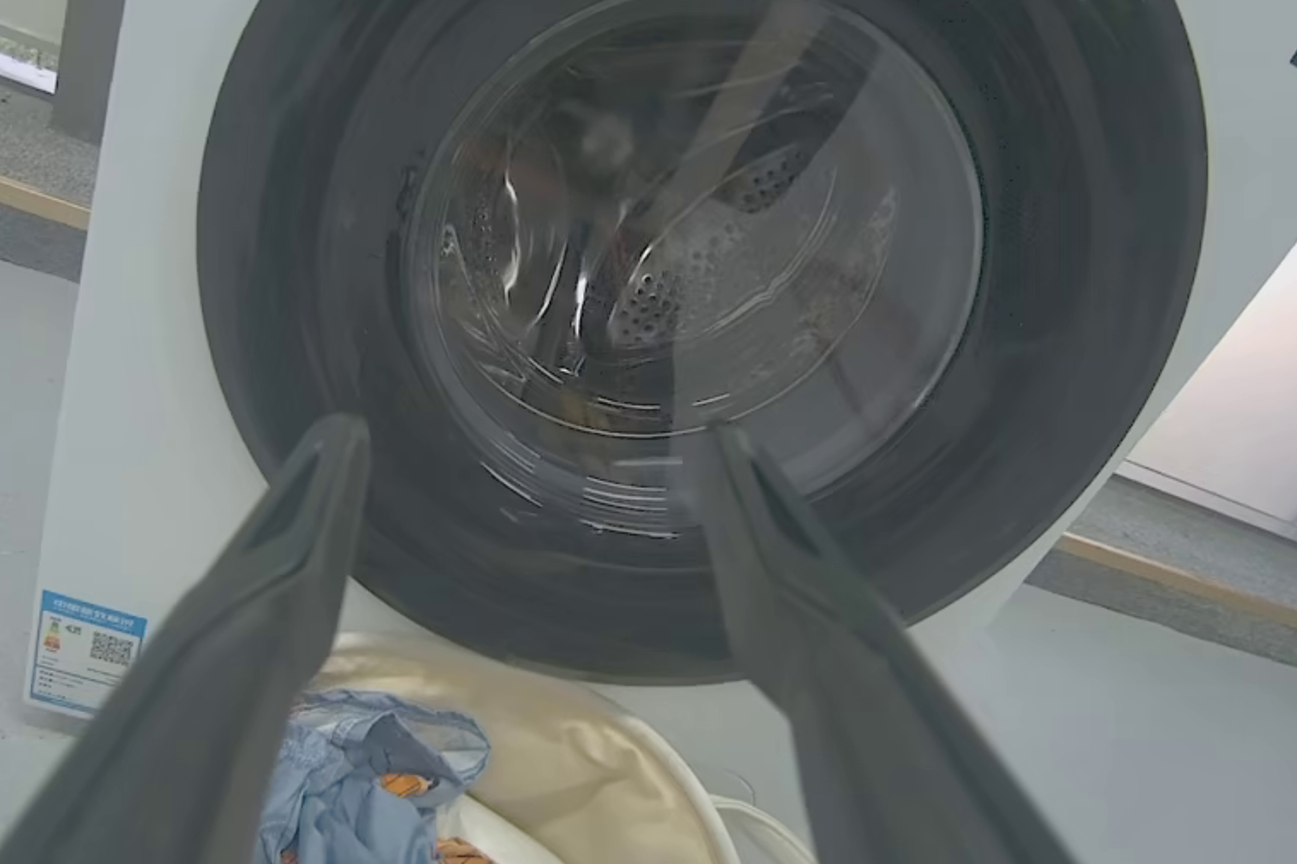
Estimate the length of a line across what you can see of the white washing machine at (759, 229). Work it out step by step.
Real span ~ 59.7 cm
Opposite edges: (107, 130), (1245, 303)
Span in the image = sqrt((1245 - 107)**2 + (303 - 130)**2) = 1151 px
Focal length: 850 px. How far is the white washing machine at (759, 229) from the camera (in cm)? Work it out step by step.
Distance from the camera = focal length * real span / span in the image = 850 * 59.7 / 1151 = 44.1 cm
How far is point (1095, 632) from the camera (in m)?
1.369
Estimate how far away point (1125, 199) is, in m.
0.385
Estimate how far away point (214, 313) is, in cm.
41.2
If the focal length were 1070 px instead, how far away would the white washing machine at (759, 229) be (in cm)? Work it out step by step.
Distance from the camera = focal length * real span / span in the image = 1070 * 59.7 / 1151 = 55.5 cm
